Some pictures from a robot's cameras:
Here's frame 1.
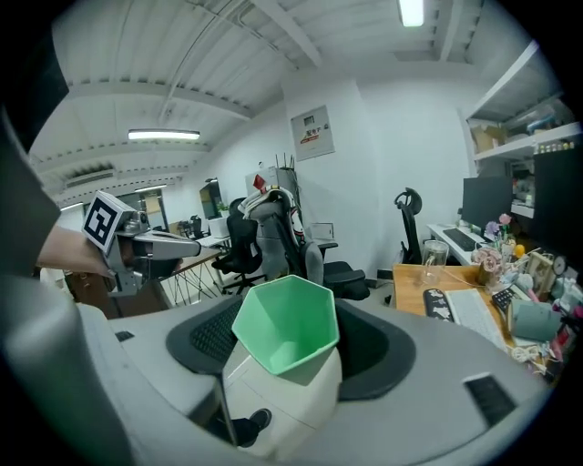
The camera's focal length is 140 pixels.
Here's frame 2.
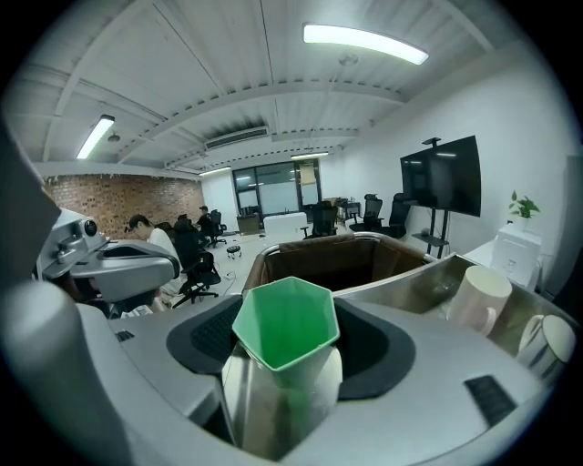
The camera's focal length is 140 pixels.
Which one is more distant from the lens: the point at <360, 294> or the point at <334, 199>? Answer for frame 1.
Probably the point at <334, 199>.
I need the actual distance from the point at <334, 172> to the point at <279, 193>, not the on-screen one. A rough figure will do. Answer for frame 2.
About 7 feet apart.
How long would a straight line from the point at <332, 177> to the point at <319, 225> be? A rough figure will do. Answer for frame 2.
Best guess: 9 feet.
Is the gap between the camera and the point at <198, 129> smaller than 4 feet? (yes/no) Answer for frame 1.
no
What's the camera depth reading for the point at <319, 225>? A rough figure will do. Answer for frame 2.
It's about 9 feet away.
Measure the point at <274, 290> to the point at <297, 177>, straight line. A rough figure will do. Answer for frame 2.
It comes to 16 feet.
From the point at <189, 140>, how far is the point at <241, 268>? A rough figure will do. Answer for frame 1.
Best guess: 11 feet.
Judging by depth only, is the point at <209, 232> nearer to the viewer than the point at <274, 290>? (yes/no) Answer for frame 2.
no
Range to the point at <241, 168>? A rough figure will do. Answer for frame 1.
Roughly 8 feet from the viewpoint.
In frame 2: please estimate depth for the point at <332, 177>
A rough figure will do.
About 15 feet from the camera.
